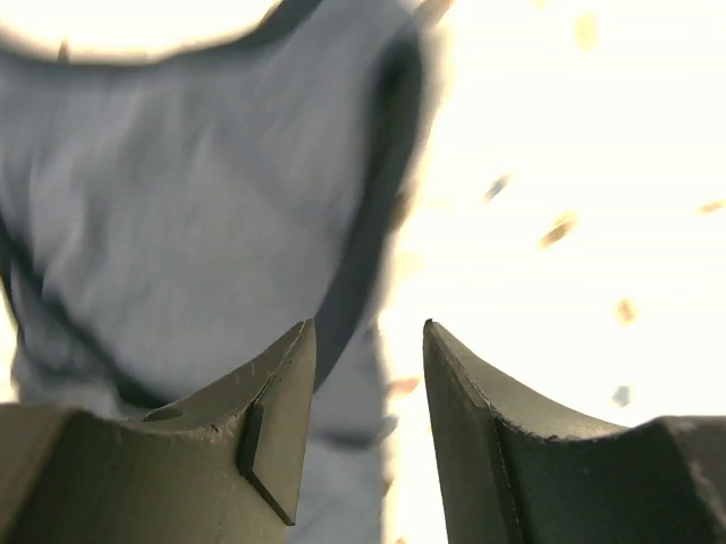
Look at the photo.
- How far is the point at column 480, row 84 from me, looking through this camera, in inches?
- 7.7 in
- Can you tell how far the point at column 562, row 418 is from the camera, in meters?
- 0.069 m
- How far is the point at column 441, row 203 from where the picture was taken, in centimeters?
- 21.3 cm
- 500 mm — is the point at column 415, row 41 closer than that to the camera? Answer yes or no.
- yes
